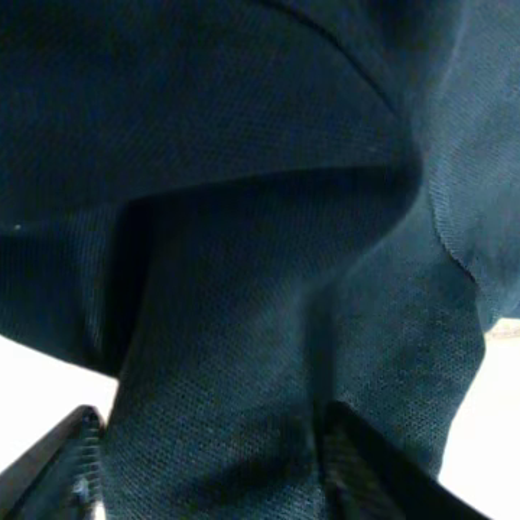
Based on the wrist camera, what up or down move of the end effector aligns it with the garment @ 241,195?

You need 0.047m up.

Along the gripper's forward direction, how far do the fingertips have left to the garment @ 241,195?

Something like 0.007m.

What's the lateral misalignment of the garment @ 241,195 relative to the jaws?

About 0.008m to the right, I think.

